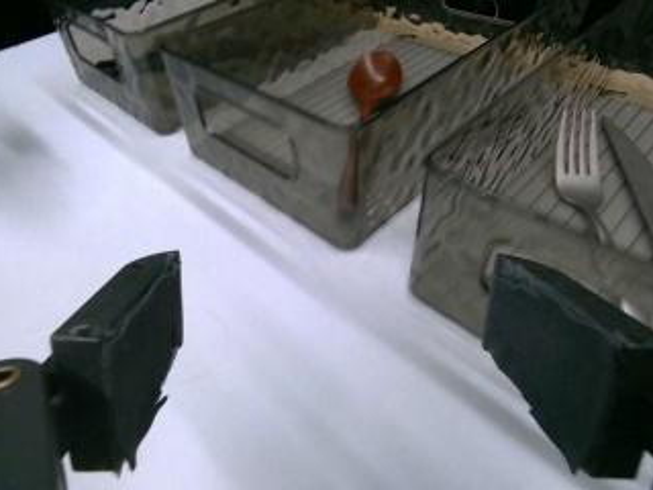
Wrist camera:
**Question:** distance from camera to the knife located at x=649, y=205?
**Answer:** 0.255 m

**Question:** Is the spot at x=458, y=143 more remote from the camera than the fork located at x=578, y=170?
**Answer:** Nope

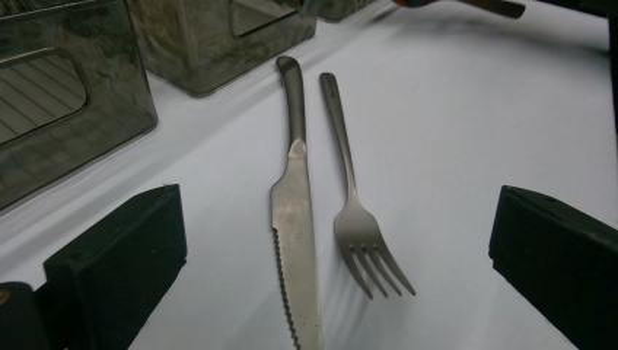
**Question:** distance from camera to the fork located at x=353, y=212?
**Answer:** 0.167 m

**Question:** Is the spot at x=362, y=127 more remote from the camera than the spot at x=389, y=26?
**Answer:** Nope

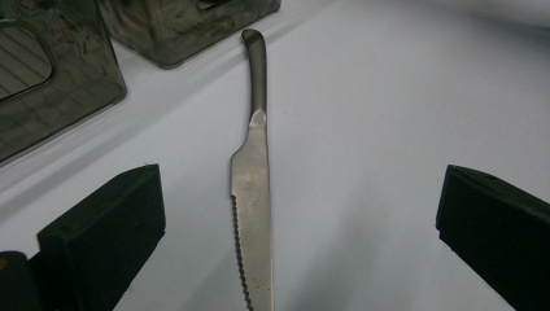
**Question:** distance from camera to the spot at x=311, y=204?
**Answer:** 0.148 m

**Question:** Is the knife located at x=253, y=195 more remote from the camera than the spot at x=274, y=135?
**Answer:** Nope

